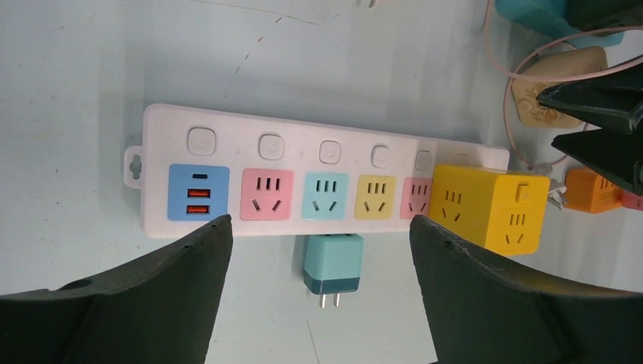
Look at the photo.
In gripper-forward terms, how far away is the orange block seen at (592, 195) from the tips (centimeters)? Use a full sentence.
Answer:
Only counting the approach direction, the orange block seen at (592, 195) is forward of the fingertip plane by 14.4 cm.
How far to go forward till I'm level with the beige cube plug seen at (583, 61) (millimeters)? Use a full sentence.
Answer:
The forward offset of the beige cube plug seen at (583, 61) from the gripper's fingertips along the gripper's axis is 185 mm.
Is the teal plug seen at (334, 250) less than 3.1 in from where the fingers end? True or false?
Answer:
false
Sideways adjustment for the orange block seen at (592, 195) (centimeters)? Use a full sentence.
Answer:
Lining my fingers up with the orange block seen at (592, 195) takes a sideways move of 30.9 cm to the right.
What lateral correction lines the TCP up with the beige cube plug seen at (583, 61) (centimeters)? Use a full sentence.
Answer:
The lateral offset of the beige cube plug seen at (583, 61) from the gripper fingertips is 23.3 cm to the right.
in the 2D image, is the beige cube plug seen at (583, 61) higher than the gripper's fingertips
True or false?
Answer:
True.
